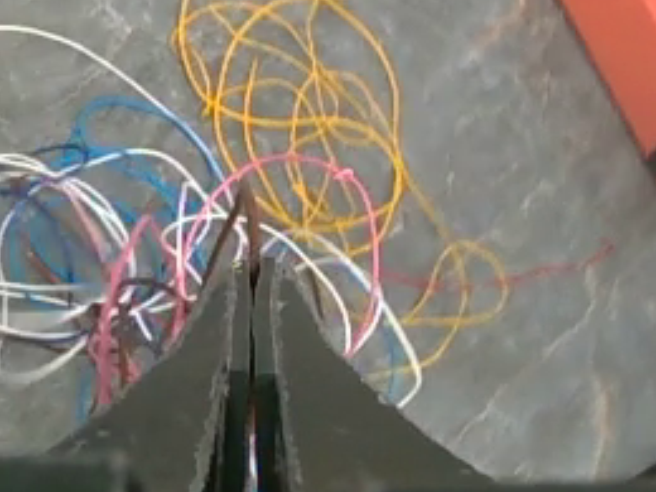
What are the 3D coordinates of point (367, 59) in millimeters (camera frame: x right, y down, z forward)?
(22, -110, 578)

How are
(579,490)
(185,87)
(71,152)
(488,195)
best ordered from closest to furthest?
(579,490) < (71,152) < (185,87) < (488,195)

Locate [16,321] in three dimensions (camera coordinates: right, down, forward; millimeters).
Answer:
(-136, 33, 427)

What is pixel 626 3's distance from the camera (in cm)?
64.3

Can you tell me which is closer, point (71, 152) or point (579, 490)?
point (579, 490)

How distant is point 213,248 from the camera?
1.581 ft

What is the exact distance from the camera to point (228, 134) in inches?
20.19

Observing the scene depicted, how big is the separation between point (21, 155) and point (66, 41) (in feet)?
0.215

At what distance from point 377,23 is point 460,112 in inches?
2.90

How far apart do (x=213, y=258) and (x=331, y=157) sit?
0.120 m

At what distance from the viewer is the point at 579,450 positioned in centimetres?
56.6

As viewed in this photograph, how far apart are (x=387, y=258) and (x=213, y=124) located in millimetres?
119

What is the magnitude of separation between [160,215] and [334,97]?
134 millimetres

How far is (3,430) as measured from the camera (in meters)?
0.411

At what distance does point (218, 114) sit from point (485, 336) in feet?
0.629

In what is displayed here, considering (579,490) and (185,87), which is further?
(185,87)

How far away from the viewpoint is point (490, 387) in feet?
1.799

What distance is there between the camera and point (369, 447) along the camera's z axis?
0.083 m

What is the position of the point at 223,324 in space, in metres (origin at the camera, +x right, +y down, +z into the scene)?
(-0.012, 0.009, 0.116)

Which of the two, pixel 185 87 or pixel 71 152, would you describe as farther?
pixel 185 87

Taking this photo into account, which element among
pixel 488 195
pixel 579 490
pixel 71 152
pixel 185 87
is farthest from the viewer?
pixel 488 195

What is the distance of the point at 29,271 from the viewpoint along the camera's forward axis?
0.437 meters

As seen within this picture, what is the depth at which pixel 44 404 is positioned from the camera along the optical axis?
422 mm
